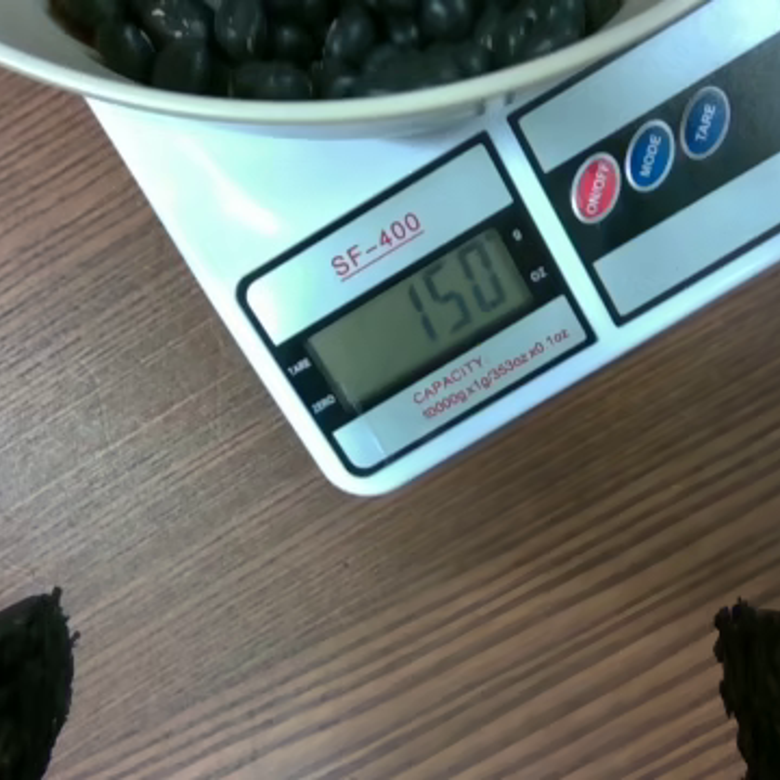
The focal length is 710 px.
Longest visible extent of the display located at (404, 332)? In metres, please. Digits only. 0.051
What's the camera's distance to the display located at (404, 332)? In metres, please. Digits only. 0.165
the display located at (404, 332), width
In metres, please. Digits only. 0.021
